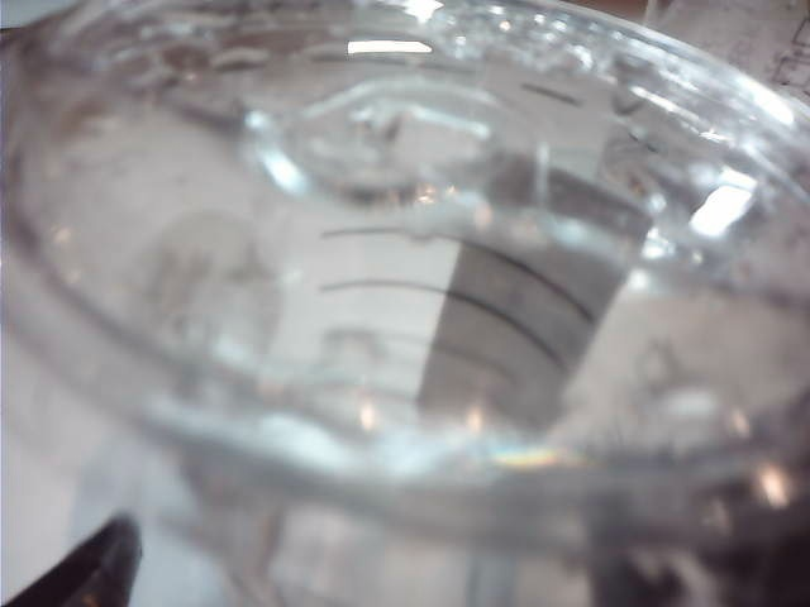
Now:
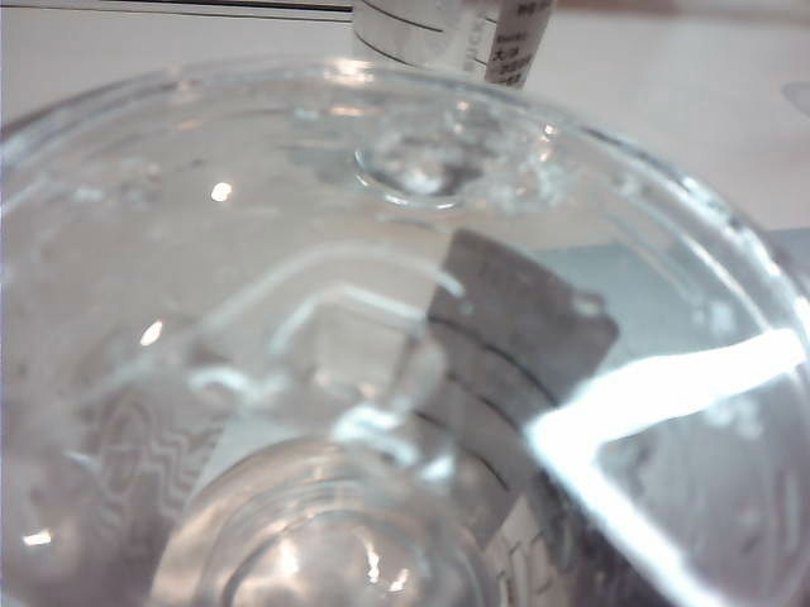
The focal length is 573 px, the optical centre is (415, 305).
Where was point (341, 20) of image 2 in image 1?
out of view
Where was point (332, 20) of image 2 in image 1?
out of view
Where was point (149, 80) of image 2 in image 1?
out of view
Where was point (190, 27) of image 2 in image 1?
out of view
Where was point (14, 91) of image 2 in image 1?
out of view
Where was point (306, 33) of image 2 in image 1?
out of view
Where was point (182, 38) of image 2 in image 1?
out of view
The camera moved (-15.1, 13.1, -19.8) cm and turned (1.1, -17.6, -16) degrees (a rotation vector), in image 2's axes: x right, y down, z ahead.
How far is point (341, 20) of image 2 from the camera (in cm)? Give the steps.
Same point in image 1: out of view, so can't triangulate
Depth ≈ 41.4 cm
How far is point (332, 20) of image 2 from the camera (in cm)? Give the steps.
Same point in image 1: out of view, so can't triangulate
Depth ≈ 41.1 cm
